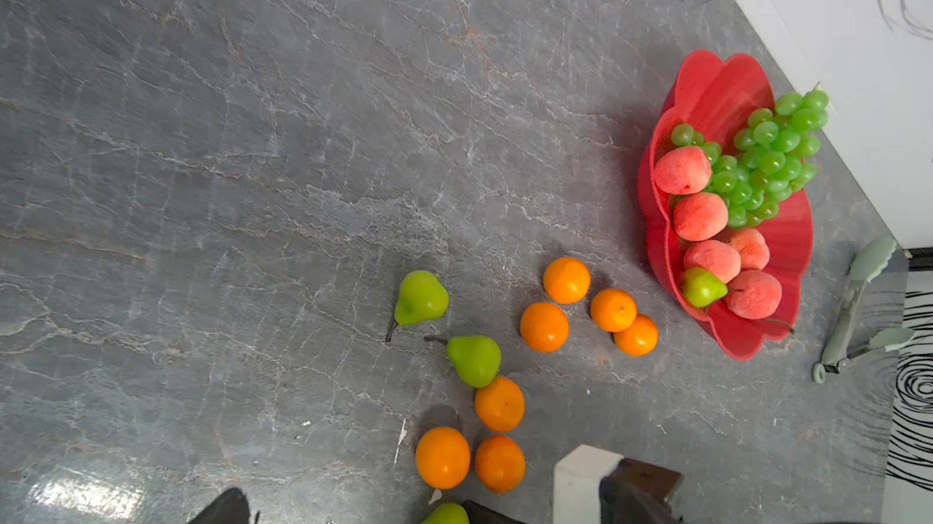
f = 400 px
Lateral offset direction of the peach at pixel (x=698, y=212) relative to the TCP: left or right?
right
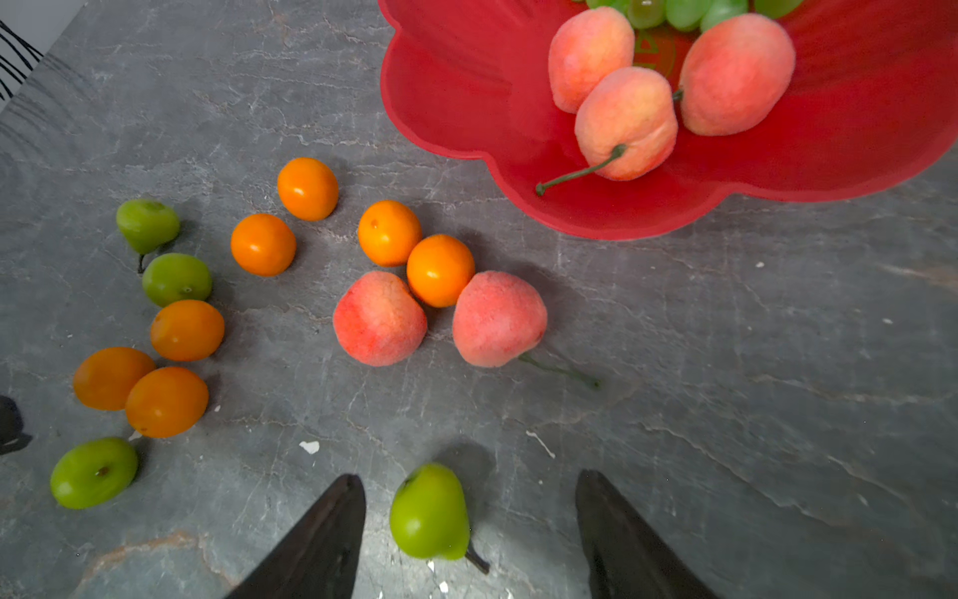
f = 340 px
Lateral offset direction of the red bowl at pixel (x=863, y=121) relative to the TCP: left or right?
right
